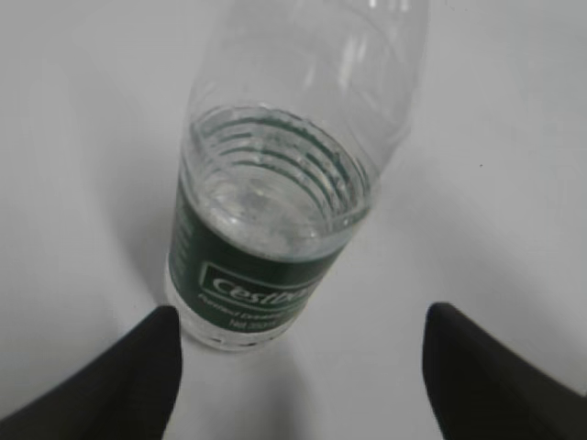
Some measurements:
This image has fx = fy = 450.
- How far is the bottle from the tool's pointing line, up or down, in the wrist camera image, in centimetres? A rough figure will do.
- up 2 centimeters
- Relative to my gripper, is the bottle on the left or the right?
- left
